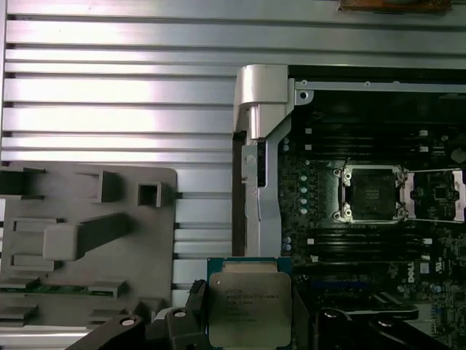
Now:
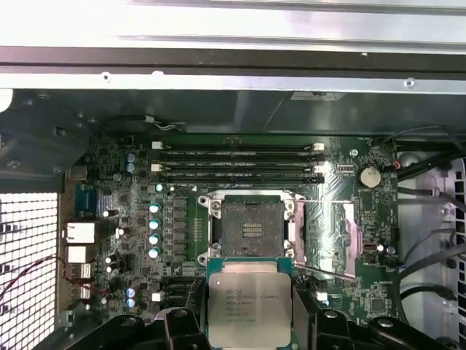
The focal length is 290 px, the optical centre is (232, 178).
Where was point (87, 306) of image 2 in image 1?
hidden
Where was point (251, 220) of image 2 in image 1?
[372, 187]
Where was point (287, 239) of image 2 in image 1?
[398, 201]
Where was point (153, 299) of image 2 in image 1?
[309, 242]
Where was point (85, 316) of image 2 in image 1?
hidden
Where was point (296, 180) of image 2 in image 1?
[403, 158]
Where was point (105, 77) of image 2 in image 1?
[367, 84]
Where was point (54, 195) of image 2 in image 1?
hidden
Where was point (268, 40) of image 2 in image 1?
[375, 54]
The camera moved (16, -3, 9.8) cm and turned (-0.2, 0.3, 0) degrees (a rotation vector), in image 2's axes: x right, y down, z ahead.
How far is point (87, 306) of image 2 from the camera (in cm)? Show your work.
Match in image 1: hidden, so can't triangulate
Depth by eye ≈ 25.7 cm
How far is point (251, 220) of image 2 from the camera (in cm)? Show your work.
Match in image 1: (372, 187)
Lens distortion: small
With the camera's turn undone = (372, 187) rotated by (0.2, -0.3, 0) degrees = (370, 186)
Parallax in x = 370 − 251 = 119 px
Pixels from centre = 370 − 232 = 138 px
Depth = (focal length × move right − pixels from centre × move ahead) / parallax = (290 × 16 − 138 × 9.8) / 119 = (4640 − 1352.4) / 119 = 3287.6 / 119 = 27.6 cm
